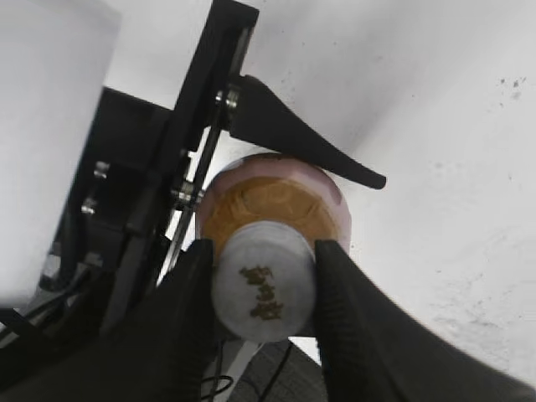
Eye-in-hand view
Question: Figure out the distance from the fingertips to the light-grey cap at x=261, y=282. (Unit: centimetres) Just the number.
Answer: 1.7

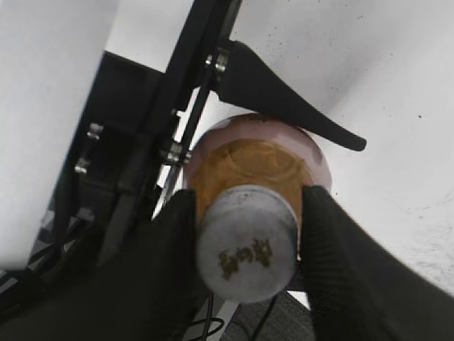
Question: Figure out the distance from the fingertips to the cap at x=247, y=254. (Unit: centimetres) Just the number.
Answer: 1.7

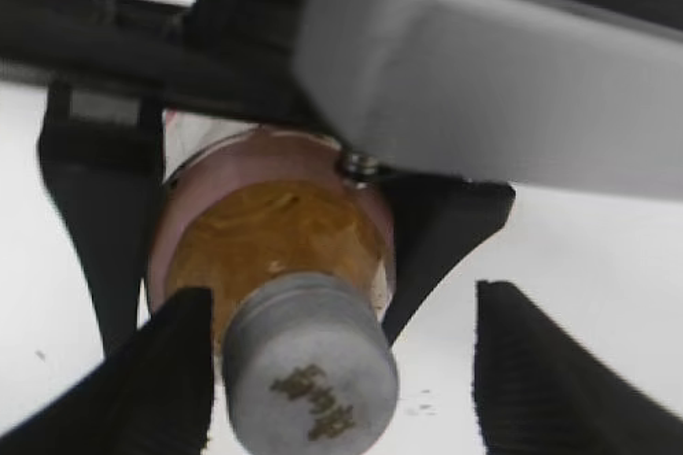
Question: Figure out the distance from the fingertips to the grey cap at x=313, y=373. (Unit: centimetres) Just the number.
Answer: 1.6

